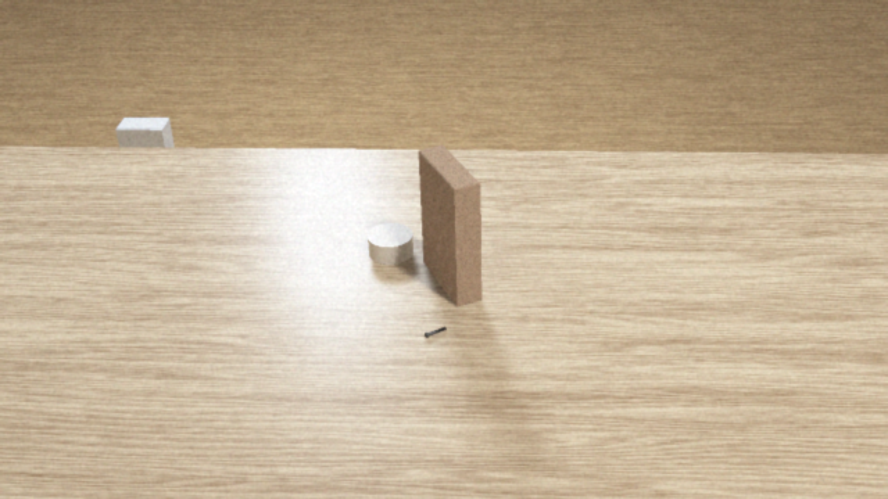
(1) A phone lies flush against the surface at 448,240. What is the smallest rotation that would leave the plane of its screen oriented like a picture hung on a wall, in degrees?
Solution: 0
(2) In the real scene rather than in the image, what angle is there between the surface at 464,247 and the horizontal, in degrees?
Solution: 90
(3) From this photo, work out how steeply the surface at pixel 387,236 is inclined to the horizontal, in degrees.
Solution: 0
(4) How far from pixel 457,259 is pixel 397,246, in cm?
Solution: 8.3
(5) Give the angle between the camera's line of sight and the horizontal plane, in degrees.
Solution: 33
